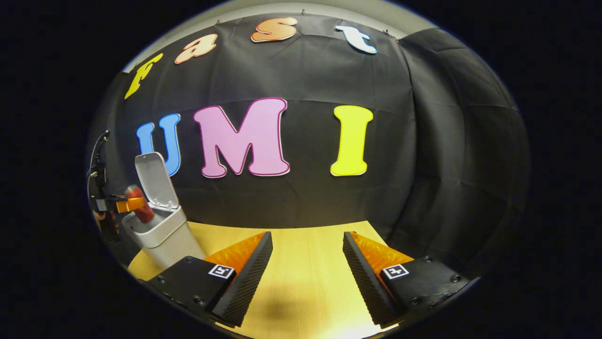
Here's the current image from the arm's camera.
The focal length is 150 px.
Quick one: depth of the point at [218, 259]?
8.1 cm.
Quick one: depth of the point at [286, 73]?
42.3 cm.
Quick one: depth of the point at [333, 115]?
49.8 cm.
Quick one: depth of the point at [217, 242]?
52.7 cm.
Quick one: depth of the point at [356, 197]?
65.2 cm.
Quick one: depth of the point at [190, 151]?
47.2 cm.
